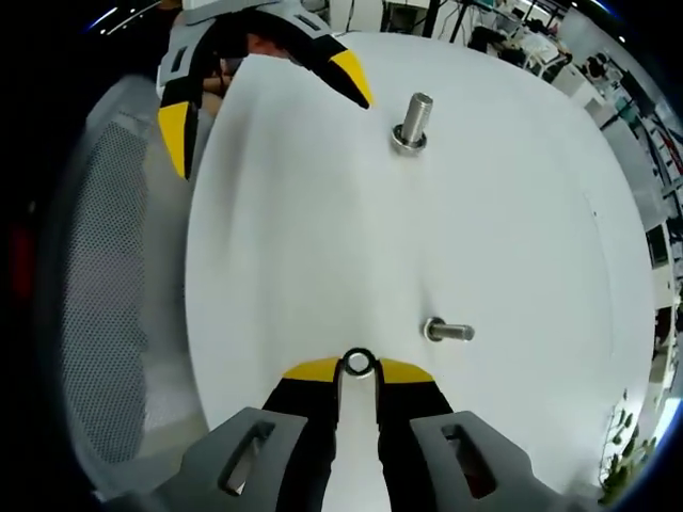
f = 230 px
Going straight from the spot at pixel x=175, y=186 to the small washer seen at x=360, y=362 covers 26cm.
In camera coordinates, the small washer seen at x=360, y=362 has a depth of 13cm.
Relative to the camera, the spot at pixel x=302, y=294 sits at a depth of 17cm.
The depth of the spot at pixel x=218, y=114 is 23cm.
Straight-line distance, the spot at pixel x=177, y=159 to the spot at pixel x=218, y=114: 22cm.
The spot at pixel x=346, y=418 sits 15cm from the camera.
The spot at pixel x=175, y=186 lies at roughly 19cm from the camera.
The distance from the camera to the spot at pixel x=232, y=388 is 15cm.
